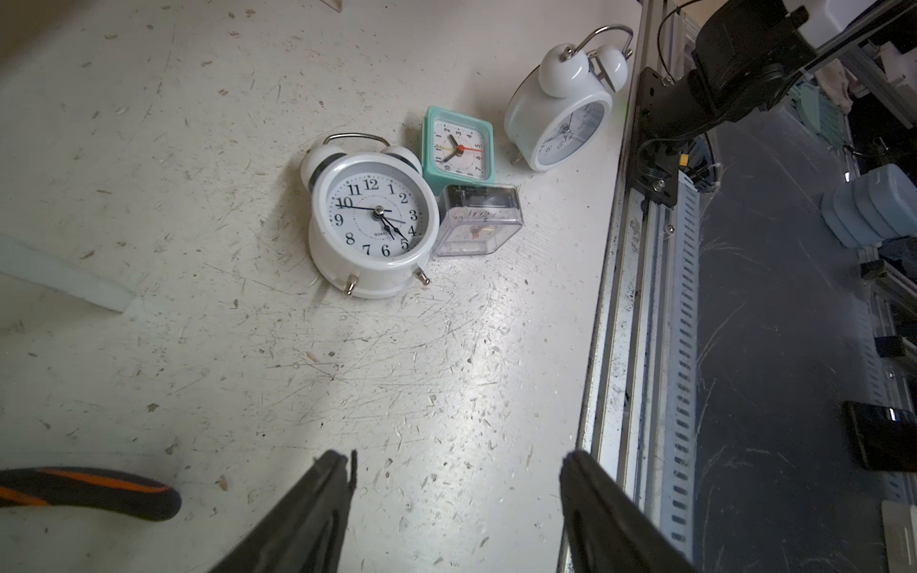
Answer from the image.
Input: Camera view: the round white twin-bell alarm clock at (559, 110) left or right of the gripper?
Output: Easy: right.
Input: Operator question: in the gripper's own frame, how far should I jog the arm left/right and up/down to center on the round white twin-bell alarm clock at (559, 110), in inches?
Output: The gripper should go 3.2 inches to the right and 3.5 inches up.
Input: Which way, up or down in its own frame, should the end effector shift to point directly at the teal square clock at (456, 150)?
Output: In the gripper's own frame, pointing straight at the teal square clock at (456, 150) requires the gripper to move up.
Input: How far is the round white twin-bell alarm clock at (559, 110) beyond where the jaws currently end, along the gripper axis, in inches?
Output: I'd say 8.5 inches.
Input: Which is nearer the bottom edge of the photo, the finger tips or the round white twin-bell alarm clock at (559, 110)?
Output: The finger tips are closer to the bottom edge than the round white twin-bell alarm clock at (559, 110).
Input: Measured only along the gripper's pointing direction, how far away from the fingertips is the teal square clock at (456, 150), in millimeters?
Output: Still 221 millimeters.
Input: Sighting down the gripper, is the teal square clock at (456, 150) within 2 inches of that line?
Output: no
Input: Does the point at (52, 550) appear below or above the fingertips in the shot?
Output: The point at (52, 550) appears below the fingertips in the shot.
